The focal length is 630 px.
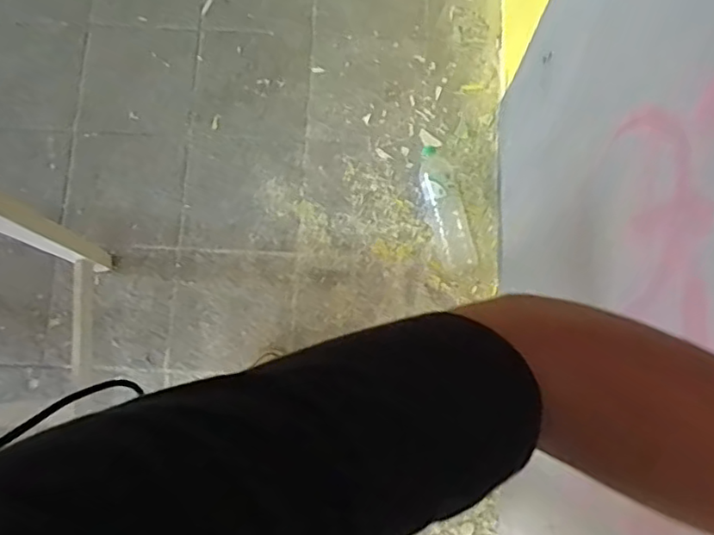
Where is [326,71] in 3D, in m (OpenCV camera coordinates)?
(-0.079, -0.512, 1.651)

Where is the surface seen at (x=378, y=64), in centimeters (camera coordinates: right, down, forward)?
(5.7, -54.0, 167.6)

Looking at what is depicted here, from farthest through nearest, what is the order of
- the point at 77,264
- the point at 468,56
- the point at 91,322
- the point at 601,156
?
the point at 468,56
the point at 91,322
the point at 77,264
the point at 601,156

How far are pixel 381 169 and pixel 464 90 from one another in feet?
1.020

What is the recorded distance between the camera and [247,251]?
1501 mm

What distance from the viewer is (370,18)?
174.3cm

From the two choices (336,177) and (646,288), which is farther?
(336,177)

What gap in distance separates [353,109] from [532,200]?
0.578 metres

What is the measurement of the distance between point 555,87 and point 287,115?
28.77 inches

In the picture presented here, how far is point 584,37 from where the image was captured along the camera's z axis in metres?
1.019

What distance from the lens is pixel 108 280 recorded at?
1.468 metres

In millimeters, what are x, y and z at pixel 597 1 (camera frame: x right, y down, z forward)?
(368, -408, 967)

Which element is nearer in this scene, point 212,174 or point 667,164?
point 667,164

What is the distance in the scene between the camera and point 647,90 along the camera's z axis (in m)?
0.778

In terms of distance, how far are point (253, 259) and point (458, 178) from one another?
1.810 feet

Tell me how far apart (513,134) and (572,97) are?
428 millimetres

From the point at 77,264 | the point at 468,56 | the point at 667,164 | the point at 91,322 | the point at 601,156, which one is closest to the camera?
the point at 667,164

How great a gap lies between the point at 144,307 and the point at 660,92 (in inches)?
47.01

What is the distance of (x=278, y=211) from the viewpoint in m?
1.565

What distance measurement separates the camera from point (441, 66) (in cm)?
166.5

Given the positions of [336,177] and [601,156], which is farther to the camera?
[336,177]

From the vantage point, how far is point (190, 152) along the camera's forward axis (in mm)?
1587

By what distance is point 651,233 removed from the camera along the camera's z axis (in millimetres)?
732
